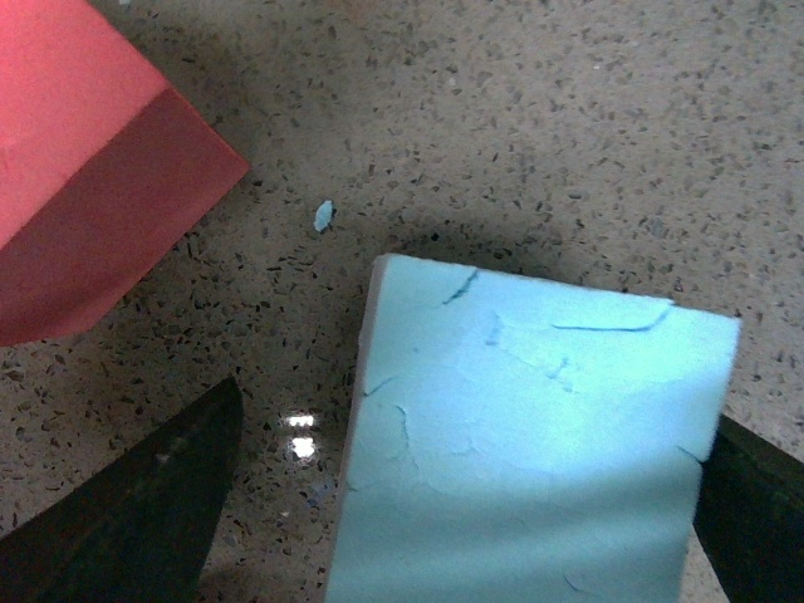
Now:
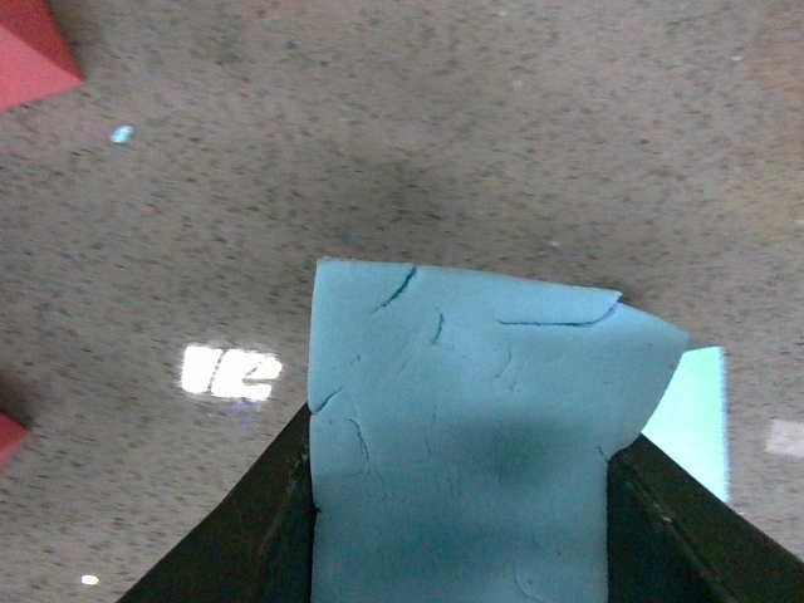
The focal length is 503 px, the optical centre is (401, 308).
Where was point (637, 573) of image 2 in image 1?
on the gripper
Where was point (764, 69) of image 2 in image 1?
out of view
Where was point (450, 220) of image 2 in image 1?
[786, 140]
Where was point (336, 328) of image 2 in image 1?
moved
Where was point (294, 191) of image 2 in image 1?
[574, 194]
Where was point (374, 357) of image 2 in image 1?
moved
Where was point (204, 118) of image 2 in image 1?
[421, 148]
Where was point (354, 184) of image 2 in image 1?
[645, 148]
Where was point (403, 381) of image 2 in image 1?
moved
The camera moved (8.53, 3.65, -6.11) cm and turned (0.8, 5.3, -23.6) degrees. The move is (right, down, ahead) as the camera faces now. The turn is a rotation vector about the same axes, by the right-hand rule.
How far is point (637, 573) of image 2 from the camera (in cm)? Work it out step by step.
Same point in image 1: it moves with the camera, so can't triangulate
Depth ≈ 7.0 cm
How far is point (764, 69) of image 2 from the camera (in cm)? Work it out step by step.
Same point in image 1: out of view, so can't triangulate
Depth ≈ 22.9 cm
